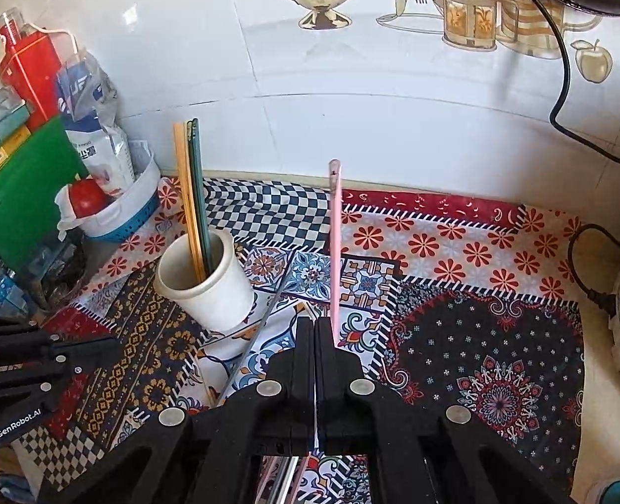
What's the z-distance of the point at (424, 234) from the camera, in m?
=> 0.382 m
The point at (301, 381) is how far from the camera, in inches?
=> 3.4 in
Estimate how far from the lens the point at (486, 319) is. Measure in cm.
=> 29.7 cm
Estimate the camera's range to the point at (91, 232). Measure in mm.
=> 412 mm
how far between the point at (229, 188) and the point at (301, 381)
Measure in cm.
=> 44.7 cm
